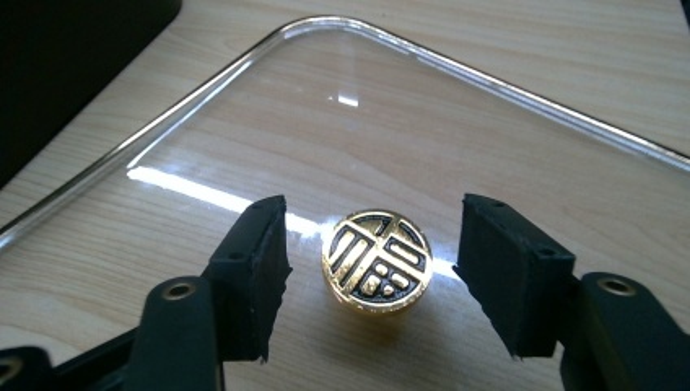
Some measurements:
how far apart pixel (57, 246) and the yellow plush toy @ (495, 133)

I don't see any yellow plush toy in this image.

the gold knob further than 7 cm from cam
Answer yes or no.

Yes

